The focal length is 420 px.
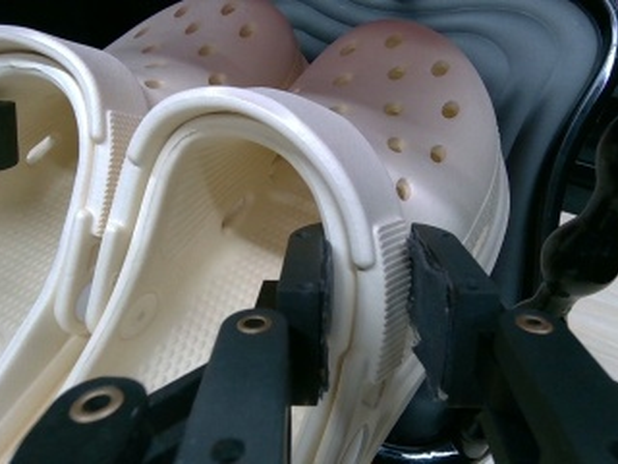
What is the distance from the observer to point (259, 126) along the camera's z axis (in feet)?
0.314

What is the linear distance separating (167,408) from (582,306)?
0.376 metres

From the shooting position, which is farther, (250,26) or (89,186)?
(250,26)

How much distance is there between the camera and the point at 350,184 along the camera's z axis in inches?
3.52

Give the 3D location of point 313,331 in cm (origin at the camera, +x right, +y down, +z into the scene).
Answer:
(0.1, 1.8, 7.5)

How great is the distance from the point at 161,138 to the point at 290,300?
0.055m

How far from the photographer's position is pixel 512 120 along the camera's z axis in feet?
0.747

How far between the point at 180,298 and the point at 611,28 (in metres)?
0.262

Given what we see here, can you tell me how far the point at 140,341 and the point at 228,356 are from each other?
88 mm

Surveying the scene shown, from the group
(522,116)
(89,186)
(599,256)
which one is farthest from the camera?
(522,116)

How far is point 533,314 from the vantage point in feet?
0.231

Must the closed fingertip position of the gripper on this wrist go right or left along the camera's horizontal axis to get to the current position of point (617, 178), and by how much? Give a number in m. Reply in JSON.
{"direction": "right", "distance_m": 0.045}

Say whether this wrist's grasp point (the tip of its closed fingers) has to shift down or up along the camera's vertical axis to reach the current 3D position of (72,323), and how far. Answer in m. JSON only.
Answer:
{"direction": "down", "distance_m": 0.022}

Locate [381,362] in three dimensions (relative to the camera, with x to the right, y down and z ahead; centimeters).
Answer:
(1.6, 2.8, 9.1)

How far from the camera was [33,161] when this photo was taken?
172mm

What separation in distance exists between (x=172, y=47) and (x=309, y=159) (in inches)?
5.27

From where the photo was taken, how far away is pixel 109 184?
0.107 metres

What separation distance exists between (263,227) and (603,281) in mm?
119

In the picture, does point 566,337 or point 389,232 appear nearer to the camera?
point 566,337

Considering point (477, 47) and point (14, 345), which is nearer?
point (14, 345)

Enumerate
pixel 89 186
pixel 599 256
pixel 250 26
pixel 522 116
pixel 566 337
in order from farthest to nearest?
1. pixel 522 116
2. pixel 250 26
3. pixel 89 186
4. pixel 599 256
5. pixel 566 337

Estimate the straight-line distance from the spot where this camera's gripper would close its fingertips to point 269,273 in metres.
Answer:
0.064

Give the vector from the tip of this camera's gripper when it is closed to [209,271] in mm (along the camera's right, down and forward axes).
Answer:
(-53, 9, 53)

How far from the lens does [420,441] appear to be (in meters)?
0.157

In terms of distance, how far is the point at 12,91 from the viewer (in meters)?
0.137

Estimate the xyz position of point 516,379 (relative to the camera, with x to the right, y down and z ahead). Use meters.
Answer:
(0.030, 0.022, 0.060)

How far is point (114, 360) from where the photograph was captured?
0.130m
